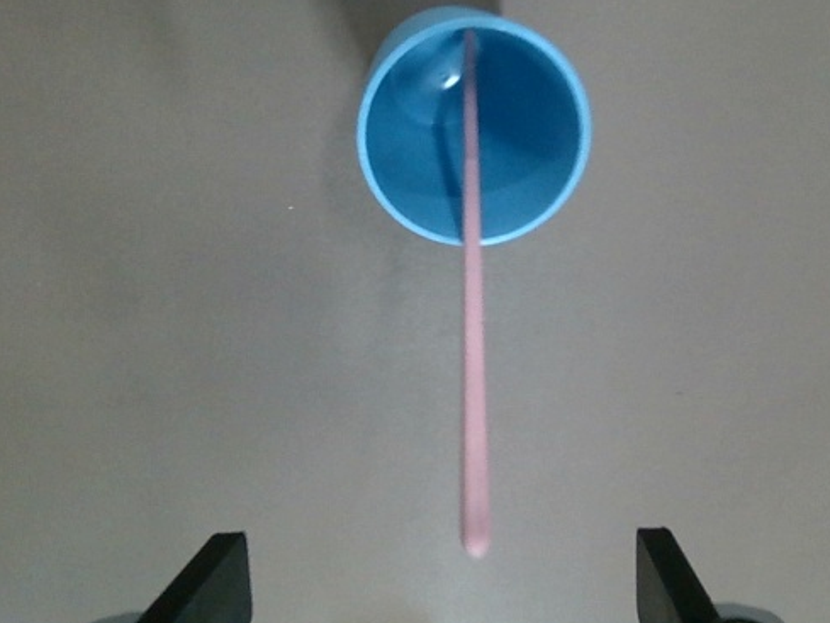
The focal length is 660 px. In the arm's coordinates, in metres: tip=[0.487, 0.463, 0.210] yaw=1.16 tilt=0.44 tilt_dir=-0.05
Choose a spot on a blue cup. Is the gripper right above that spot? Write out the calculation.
Blue cup: at (532, 99)
Where the gripper would land: (398, 219)
Error right in the image ≈ 0.057 m
Error up in the image ≈ 0.070 m
Image right, in the arm's axes = (cos(yaw), sin(yaw)) = (cos(1.16), sin(1.16)) = (0.399, 0.917)
Image up, in the arm's axes = (-sin(yaw), cos(yaw)) = (-0.917, 0.399)
Move = error right × image right + error up × image up = 0.057 × (0.399, 0.917) + 0.070 × (-0.917, 0.399) = (-0.041, 0.080) m
New position = tip + move = (0.487, 0.463) + (-0.041, 0.080) = (0.446, 0.543) m
Distance to move = √((-0.041)² + 0.080²) = 0.090 m
Lined up (within 0.02 m)? 0.090 ≥ 0.02, so no
